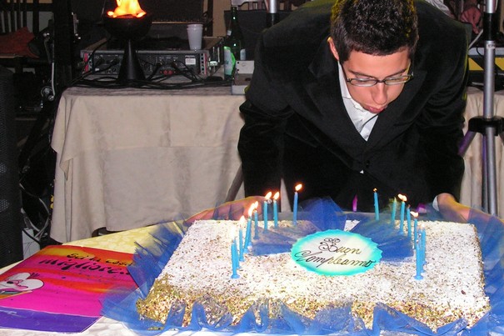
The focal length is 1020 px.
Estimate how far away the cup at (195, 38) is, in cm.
420.0
